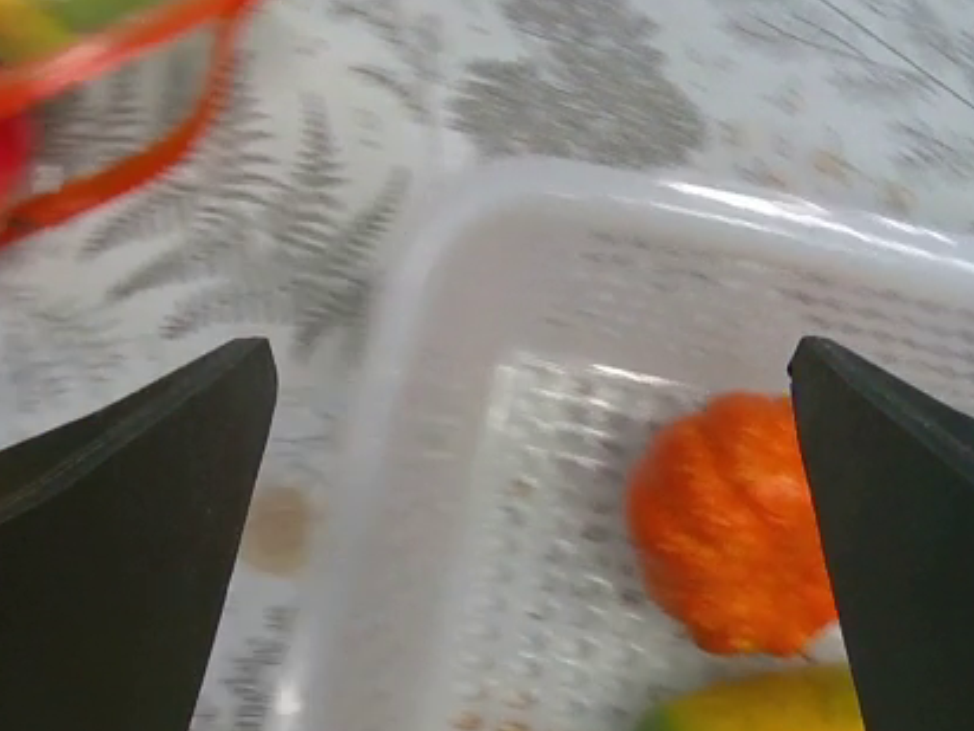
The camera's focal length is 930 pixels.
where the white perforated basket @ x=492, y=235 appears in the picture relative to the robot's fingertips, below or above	above
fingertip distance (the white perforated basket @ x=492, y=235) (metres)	0.10
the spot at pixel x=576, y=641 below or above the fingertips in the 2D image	below
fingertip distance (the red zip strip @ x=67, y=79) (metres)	0.19
